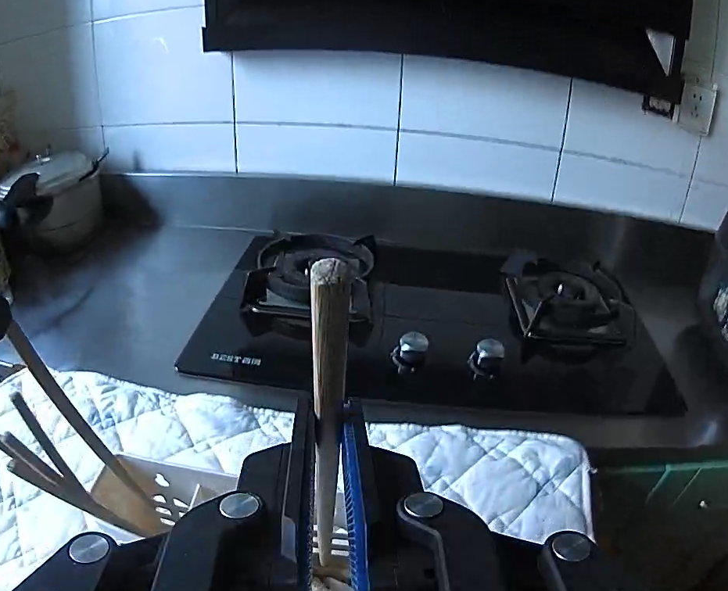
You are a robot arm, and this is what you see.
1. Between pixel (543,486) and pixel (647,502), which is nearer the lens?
Pixel (543,486)
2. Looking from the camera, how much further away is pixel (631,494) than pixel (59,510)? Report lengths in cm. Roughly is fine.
Approx. 20 cm
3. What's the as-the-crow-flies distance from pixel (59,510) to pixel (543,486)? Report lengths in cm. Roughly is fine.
Approx. 50 cm
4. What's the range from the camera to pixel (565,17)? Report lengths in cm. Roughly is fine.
Approx. 68 cm
